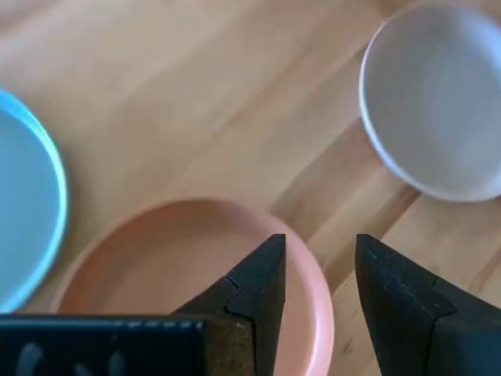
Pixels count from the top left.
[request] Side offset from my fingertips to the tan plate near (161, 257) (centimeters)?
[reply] Roughly 10.7 cm left for the tan plate near (161, 257).
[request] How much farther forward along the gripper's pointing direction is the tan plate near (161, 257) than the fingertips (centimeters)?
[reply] Around 11.6 cm to go.
